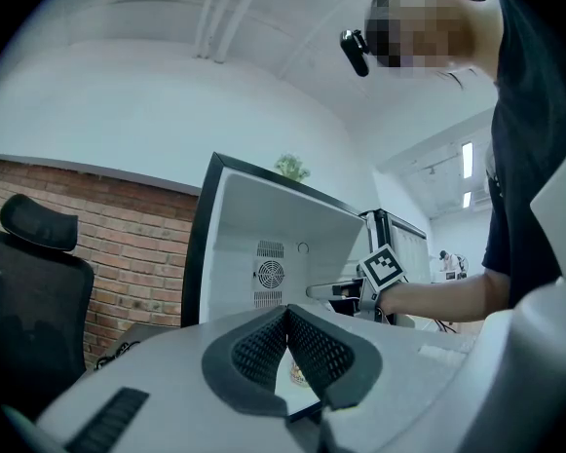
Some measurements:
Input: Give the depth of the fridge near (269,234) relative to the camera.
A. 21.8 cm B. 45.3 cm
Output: B. 45.3 cm
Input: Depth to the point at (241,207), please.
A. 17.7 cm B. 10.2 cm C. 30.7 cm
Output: C. 30.7 cm
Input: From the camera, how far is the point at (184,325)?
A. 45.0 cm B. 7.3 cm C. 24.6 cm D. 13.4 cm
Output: D. 13.4 cm
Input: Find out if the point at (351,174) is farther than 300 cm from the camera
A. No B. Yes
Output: A. No
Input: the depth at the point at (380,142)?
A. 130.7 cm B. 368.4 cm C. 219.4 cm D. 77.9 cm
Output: A. 130.7 cm
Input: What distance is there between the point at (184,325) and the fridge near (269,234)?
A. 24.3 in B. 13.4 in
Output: B. 13.4 in
